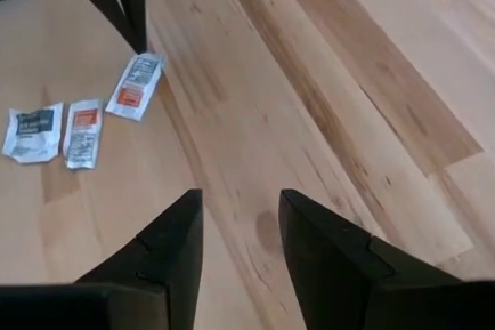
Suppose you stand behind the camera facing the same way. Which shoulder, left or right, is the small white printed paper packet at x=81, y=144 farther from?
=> Right
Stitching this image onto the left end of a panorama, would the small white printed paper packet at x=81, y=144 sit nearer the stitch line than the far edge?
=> No
